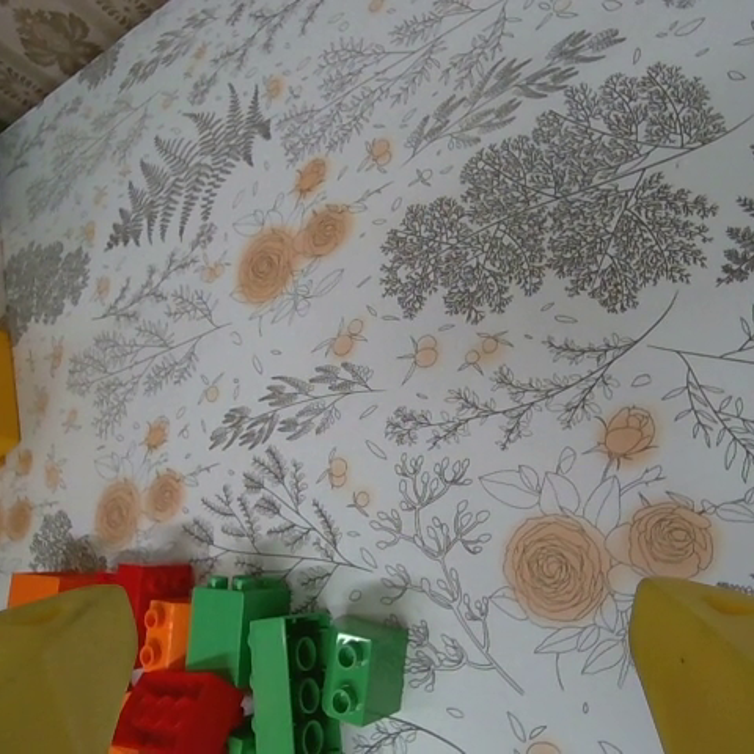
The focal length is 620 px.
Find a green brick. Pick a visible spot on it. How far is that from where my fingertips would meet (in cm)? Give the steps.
Where the fingertips would meet: at (383, 610), depth ≈ 9.3 cm
Green brick: at (225, 608), depth ≈ 26.4 cm
Ahead = object depth - fingertip depth = 26.4 - 9.3 = 17.1 cm
Right of the fingertips ≈ -6.6 cm
Down from the fingertips ≈ 6.5 cm
Distance = √(ahead² + right² + down²) = √(17.1² + (-6.6)² + 6.5²) = 19.4 cm
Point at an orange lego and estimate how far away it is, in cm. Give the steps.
Position in the image: (167, 621)
Edges: (161, 668), (168, 601)
Apparent size = √((168 - 161)² + (668 - 601)²) = 67 px
Physical size ≈ 3.0 cm
Distance = focal length · physical size / apparent size = 620 · 3.0 / 67 = 27.8 cm
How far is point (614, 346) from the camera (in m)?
0.234
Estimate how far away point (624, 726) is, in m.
0.203
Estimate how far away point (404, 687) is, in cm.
24.6
